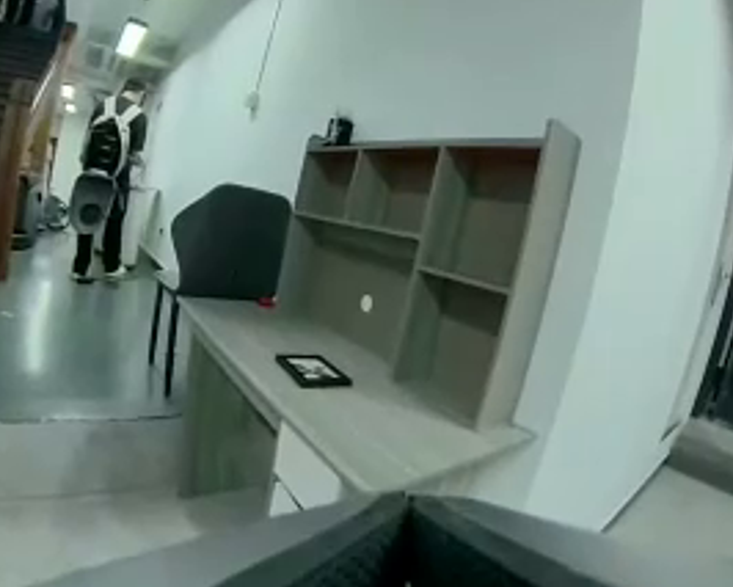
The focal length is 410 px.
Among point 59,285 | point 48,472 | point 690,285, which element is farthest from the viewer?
point 59,285

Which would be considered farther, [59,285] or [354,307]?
[59,285]

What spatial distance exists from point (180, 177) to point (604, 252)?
10.980 feet

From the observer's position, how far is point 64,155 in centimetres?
427.0

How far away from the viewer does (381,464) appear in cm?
58.7

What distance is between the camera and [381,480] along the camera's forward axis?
1.774ft

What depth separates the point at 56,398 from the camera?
126.9cm

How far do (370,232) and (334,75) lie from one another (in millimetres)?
743

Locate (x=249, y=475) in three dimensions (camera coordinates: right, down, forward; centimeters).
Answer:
(-44.3, 67.8, 147.1)

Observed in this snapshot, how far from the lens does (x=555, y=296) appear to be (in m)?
0.79

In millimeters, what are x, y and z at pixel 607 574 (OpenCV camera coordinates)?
(43, 52, 61)

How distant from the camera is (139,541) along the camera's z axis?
1113mm

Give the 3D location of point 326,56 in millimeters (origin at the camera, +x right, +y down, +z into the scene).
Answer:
(-177, -985, 1600)

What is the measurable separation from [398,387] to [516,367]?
27.2 cm

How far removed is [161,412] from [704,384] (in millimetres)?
3295

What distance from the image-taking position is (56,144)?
4143 mm

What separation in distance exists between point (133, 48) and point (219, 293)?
4078 millimetres

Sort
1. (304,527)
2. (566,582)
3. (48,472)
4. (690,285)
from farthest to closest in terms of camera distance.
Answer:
(690,285) → (48,472) → (304,527) → (566,582)

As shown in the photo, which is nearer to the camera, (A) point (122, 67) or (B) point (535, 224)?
(B) point (535, 224)

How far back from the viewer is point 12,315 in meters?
1.86

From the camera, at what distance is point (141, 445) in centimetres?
131.6

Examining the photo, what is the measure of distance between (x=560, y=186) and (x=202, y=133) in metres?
2.87

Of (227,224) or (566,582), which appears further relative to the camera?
(227,224)
